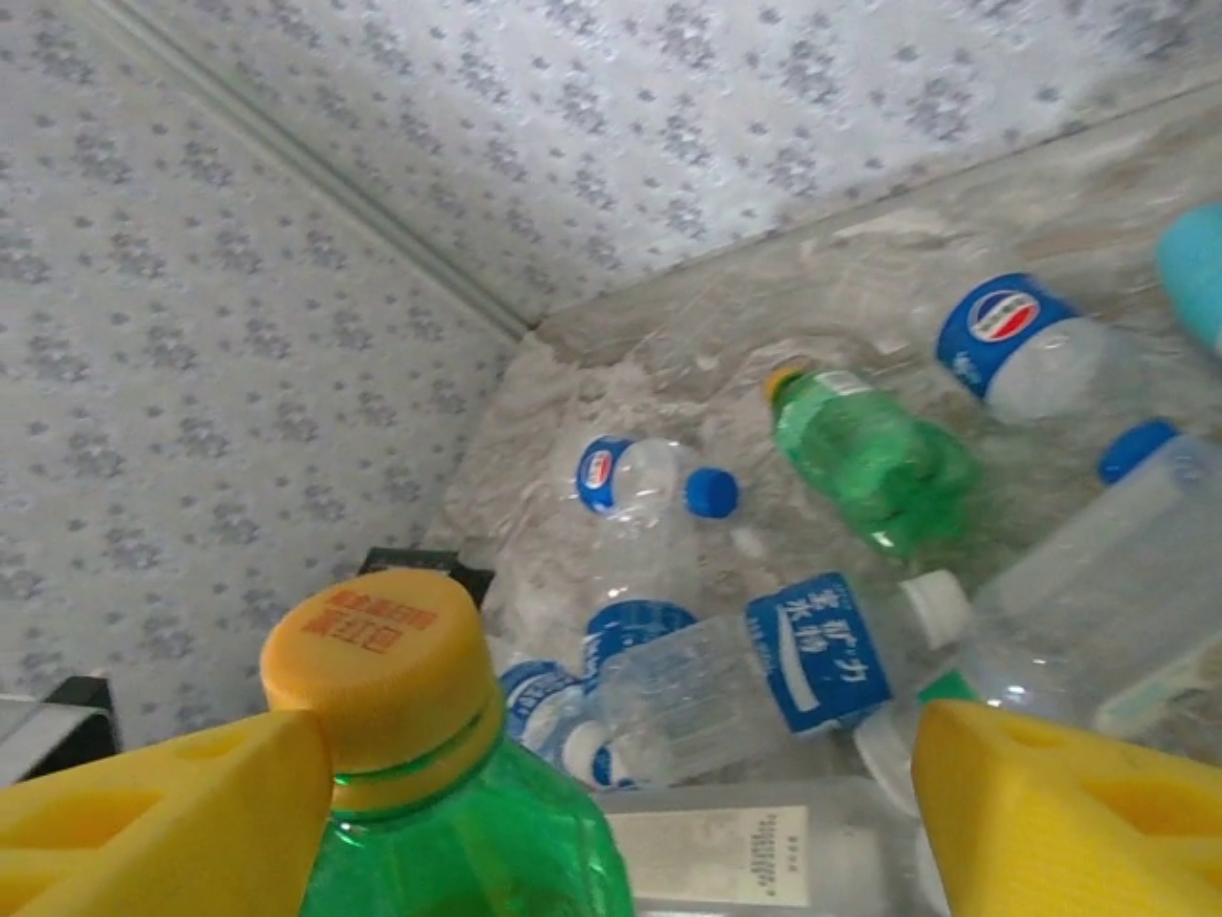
### Let's figure out how wide the yellow cap at pixel (384, 654) is. In cm, please. Digits only.
2.2

### Which has more distance from the camera: the green bottle at pixel (898, 476) or the yellow cap at pixel (384, 654)?
green bottle

